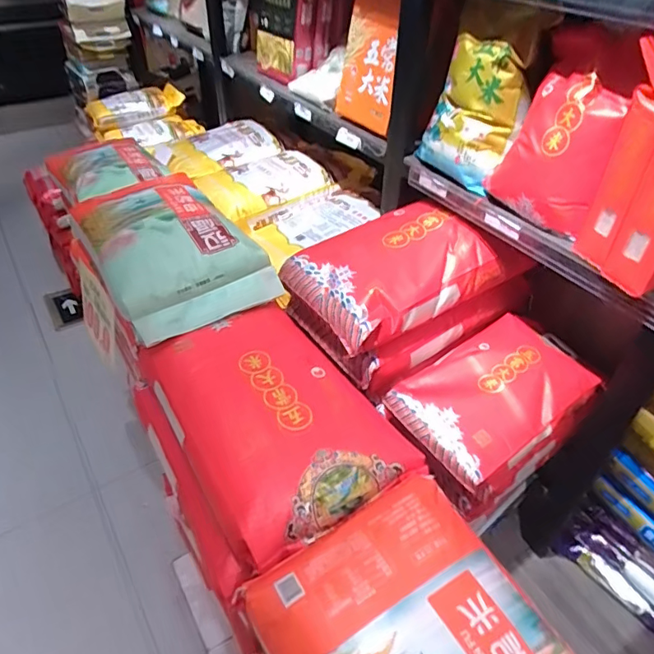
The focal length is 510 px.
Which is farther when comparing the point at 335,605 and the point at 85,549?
the point at 85,549

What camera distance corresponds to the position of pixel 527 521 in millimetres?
1446

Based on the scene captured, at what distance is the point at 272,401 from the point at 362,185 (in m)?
0.98

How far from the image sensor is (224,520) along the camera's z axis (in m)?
0.86

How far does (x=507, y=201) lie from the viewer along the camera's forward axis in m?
1.08

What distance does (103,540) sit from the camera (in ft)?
5.44

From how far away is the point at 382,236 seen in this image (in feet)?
4.11

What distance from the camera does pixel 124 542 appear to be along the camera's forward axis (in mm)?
1619

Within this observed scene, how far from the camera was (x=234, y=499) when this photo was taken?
2.885ft

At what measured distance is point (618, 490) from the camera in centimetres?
126.4

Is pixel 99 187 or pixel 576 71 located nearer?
pixel 576 71

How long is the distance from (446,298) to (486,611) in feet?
2.20

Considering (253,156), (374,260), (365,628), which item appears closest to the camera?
(365,628)

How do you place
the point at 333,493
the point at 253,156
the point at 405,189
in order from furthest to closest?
the point at 253,156 → the point at 405,189 → the point at 333,493

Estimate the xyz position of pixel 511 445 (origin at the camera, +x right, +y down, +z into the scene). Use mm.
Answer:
(391, 251, 1082)

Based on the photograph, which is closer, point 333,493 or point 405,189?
point 333,493

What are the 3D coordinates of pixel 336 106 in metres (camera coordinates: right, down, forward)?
(0.027, -0.607, 1.407)

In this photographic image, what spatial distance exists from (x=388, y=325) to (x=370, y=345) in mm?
61

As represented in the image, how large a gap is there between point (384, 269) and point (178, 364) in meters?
0.52

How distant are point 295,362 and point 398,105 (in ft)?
2.24

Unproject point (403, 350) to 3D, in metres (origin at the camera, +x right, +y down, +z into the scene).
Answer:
(0.183, 0.057, 1.220)

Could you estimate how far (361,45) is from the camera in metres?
1.26

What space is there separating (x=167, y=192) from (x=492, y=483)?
3.600 ft
